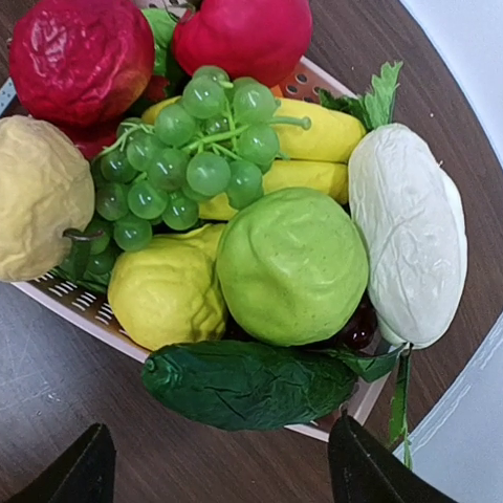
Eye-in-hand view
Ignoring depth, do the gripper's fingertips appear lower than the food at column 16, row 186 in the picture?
yes
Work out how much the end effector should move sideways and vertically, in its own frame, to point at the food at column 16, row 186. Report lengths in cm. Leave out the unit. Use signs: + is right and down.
[-7.4, -6.3]
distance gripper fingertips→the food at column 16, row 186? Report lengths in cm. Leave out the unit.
10.9
